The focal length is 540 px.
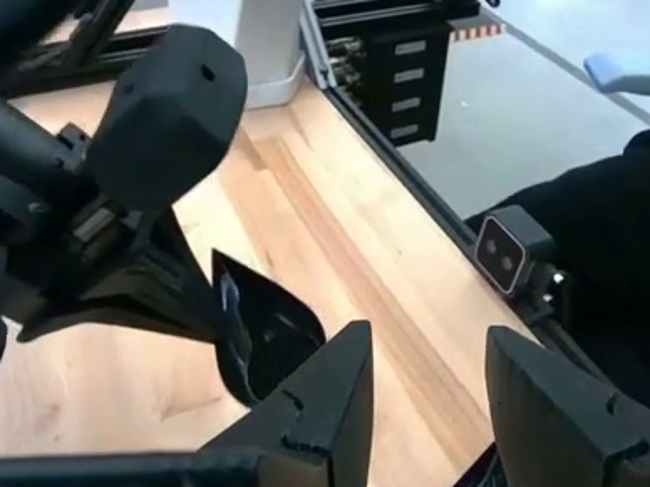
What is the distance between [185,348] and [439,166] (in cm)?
161.2

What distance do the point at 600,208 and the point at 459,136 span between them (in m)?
1.389

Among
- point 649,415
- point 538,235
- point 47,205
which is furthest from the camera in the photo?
point 538,235

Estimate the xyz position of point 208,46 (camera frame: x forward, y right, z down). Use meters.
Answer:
(0.186, -0.038, -0.066)

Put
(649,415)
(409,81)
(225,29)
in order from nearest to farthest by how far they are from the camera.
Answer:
(649,415)
(225,29)
(409,81)

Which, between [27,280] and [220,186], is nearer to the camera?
[27,280]

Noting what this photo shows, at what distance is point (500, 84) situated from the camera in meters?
2.270

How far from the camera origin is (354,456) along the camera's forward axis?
0.261 ft

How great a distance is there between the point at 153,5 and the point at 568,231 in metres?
0.584

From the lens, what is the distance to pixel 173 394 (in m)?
0.328

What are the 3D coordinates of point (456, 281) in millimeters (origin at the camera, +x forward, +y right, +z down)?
(381, 95, 28)

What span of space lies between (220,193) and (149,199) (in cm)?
29.4

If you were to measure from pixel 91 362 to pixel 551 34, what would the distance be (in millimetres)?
2853

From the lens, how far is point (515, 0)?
9.674ft

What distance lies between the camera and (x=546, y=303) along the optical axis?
345mm

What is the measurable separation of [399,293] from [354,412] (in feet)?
0.995

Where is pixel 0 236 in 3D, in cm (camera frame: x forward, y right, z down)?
(18.6, -10.3, -0.2)

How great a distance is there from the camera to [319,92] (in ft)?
1.909

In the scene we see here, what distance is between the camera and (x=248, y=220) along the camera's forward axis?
43.8cm

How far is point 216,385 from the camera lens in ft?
1.087

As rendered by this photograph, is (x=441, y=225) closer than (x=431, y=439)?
No

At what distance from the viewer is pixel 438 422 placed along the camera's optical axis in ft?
1.001

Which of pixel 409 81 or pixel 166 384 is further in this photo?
pixel 409 81
